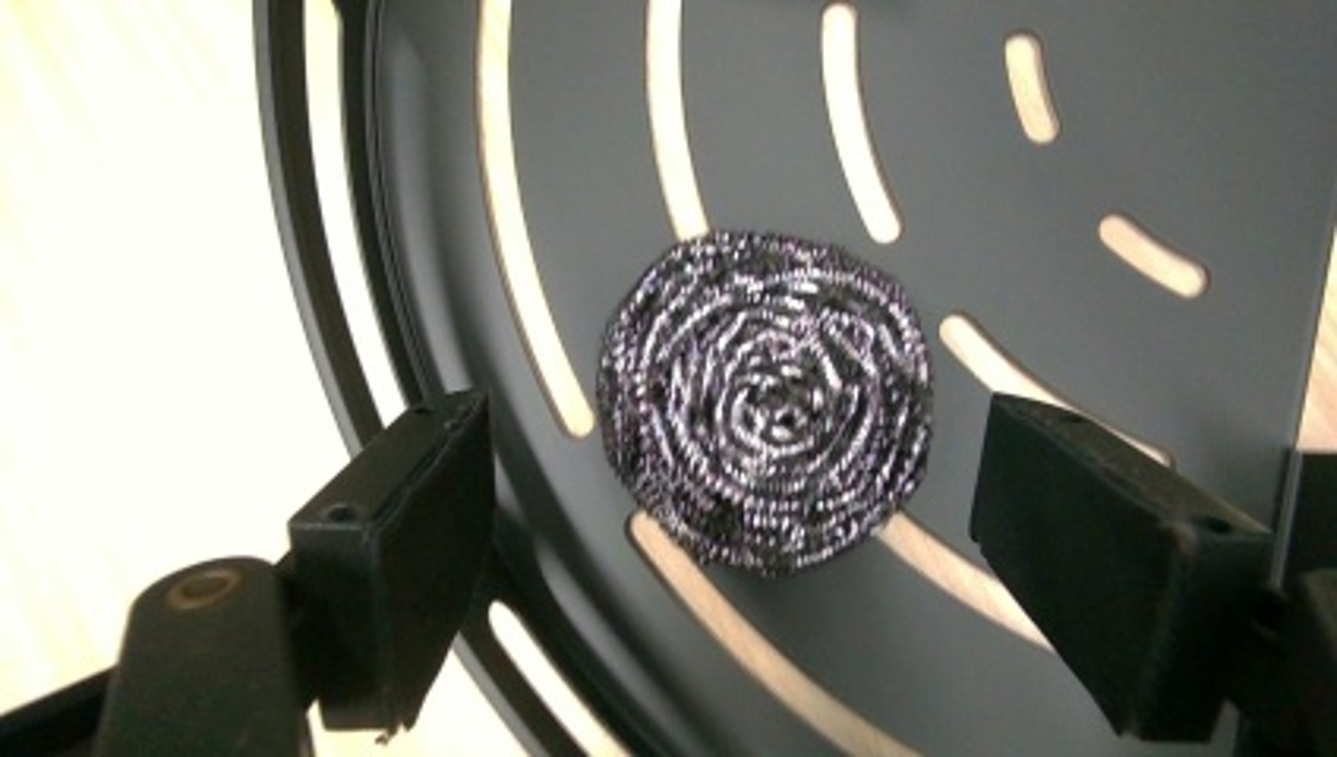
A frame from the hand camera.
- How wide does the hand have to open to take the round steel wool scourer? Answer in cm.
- Around 5.8 cm.
